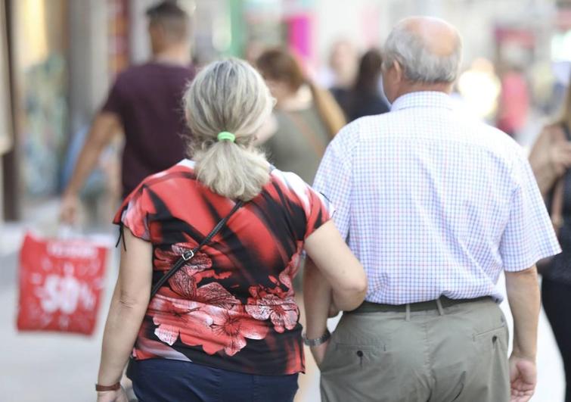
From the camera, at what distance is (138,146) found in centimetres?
1074

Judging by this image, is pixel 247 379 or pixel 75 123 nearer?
pixel 247 379

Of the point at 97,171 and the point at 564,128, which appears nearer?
the point at 564,128

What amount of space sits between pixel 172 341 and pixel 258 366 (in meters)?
0.26

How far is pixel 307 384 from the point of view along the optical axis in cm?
1142

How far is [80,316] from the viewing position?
950 centimetres

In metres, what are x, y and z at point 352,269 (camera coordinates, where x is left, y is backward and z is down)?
(-0.19, -6.04, 0.20)

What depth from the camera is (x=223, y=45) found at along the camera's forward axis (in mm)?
46531

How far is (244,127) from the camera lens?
5.90 metres

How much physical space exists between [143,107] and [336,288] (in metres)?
4.78

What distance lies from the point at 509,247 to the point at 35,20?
1528cm

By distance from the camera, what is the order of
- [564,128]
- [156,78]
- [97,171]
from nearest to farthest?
1. [564,128]
2. [156,78]
3. [97,171]

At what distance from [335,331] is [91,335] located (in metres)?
3.28

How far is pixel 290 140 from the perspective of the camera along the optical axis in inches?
432

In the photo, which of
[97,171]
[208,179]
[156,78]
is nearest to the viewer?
[208,179]

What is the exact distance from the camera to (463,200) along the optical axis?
6270 millimetres

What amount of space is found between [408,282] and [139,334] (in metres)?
0.83

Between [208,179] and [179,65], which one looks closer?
[208,179]

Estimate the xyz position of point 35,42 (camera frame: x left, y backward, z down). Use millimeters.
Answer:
(2546, -21391, -1613)

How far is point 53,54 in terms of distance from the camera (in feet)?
74.7

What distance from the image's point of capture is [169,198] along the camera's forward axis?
19.0 ft

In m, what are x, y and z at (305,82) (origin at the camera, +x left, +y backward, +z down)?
(-0.11, -11.62, -0.65)

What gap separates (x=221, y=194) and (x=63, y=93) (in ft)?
58.9
